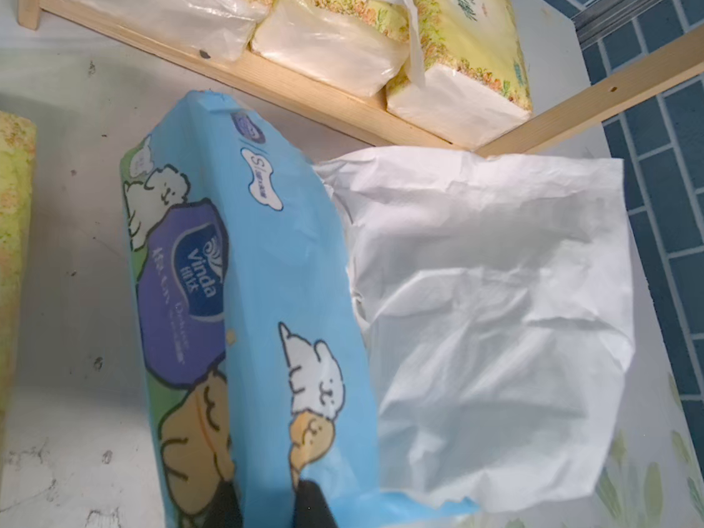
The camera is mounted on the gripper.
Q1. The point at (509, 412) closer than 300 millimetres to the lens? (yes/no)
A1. yes

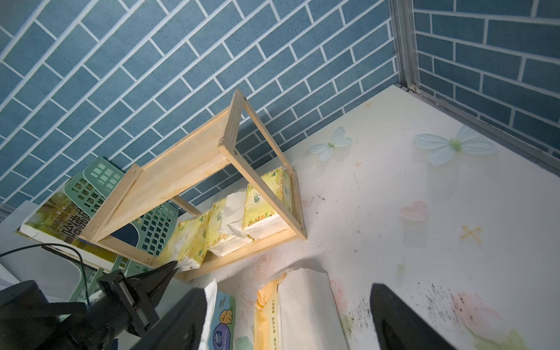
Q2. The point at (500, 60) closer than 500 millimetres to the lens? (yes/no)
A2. yes

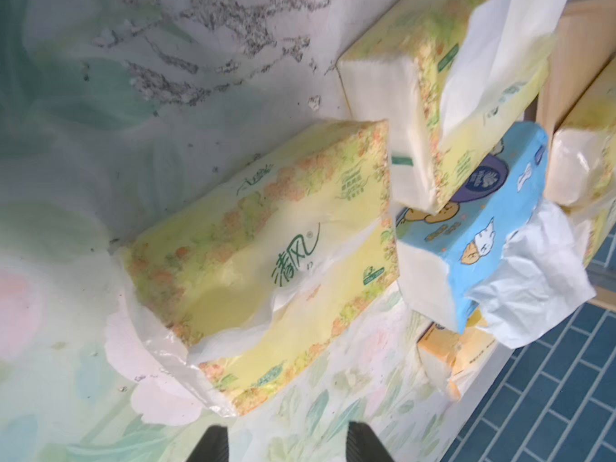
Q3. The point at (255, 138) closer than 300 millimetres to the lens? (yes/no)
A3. yes

